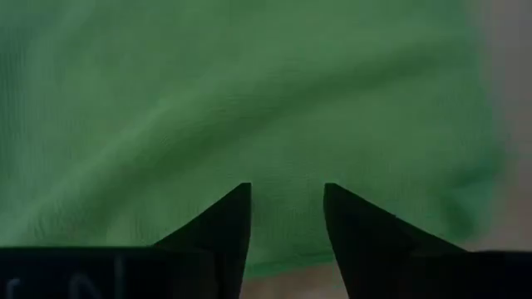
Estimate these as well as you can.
Starting from the current fingertip position, how should the arm move in the gripper frame to reach the green towel at (176, 99)?
A: 5.3 centimetres right, then 3.6 centimetres up, then 2.9 centimetres forward
B: 5.3 centimetres right, then 3.6 centimetres down, then 2.9 centimetres forward
C: 5.3 centimetres left, then 3.6 centimetres up, then 2.9 centimetres forward
D: 5.3 centimetres left, then 3.6 centimetres down, then 2.9 centimetres forward

C: 5.3 centimetres left, then 3.6 centimetres up, then 2.9 centimetres forward

